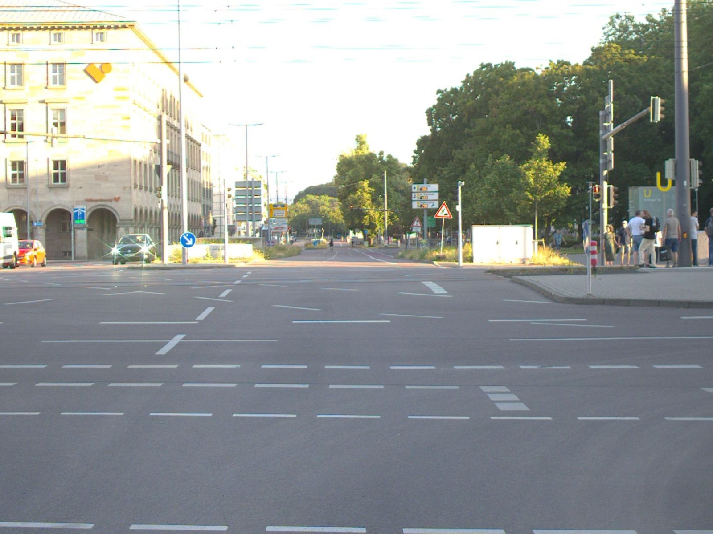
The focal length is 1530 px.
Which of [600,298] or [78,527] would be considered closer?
[78,527]

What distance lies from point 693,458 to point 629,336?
9.69m

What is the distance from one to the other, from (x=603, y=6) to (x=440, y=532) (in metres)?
30.1

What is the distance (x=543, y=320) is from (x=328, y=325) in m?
3.26

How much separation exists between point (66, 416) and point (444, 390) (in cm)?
389

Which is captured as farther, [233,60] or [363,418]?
[233,60]

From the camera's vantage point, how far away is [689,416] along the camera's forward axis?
12.6 meters

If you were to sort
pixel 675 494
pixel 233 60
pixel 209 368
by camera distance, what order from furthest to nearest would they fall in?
pixel 233 60 > pixel 209 368 > pixel 675 494

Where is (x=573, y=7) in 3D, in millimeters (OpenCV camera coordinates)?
(5148, -6134, 36326)

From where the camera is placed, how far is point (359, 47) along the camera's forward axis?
36170 millimetres

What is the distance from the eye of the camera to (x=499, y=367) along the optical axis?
1652 centimetres

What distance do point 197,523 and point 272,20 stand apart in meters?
31.7

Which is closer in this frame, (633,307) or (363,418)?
(363,418)

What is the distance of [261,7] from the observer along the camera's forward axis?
35452 millimetres

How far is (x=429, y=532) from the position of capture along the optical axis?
8000 millimetres

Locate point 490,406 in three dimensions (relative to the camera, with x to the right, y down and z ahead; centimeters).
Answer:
(116, 120, 1322)

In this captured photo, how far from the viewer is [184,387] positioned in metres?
14.5

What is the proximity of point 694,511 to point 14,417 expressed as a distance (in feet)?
19.2

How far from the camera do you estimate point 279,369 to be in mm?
16226

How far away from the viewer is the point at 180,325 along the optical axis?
2237 centimetres

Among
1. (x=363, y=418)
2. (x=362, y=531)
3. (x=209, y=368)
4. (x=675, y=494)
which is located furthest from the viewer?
(x=209, y=368)

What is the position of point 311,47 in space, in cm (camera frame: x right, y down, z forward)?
(-107, -514, 3593)

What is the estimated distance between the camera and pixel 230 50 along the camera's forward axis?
3593 cm
